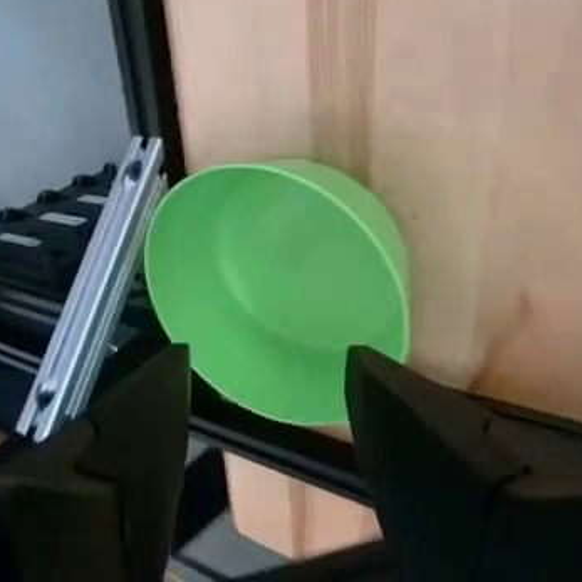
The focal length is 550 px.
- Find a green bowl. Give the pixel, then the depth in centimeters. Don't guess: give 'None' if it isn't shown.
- (x=274, y=289), 25.3 cm
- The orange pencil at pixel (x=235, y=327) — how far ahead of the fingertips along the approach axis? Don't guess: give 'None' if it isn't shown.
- None
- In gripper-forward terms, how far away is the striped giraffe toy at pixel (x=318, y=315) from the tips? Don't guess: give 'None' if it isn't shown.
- None
